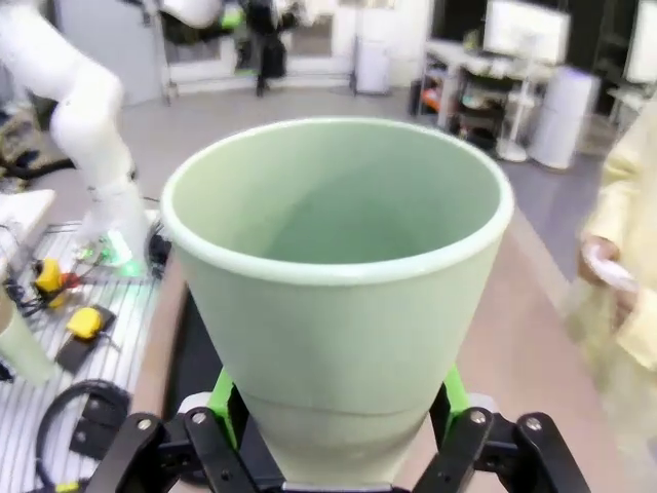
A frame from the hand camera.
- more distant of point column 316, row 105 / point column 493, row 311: point column 316, row 105
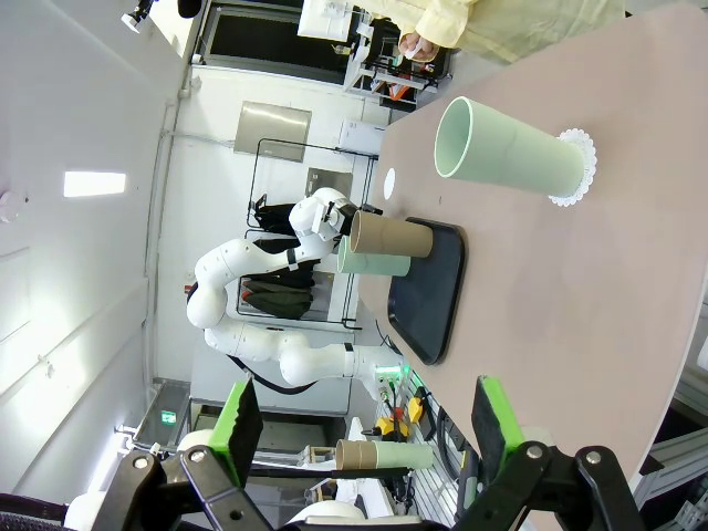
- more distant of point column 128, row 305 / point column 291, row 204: point column 291, row 204
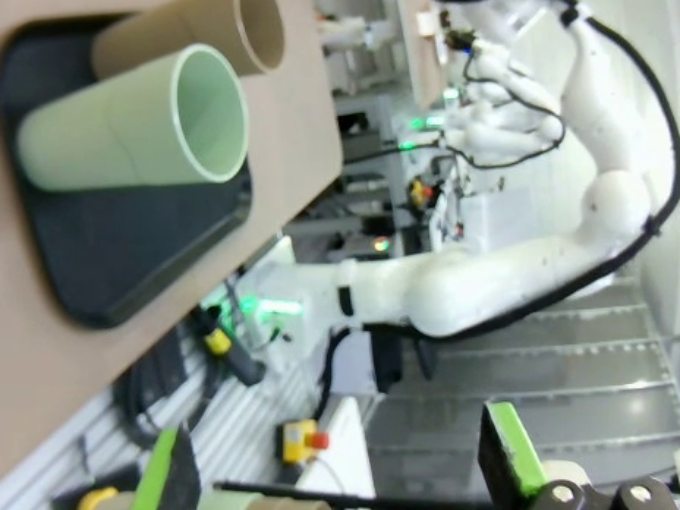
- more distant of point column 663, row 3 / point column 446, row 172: point column 663, row 3
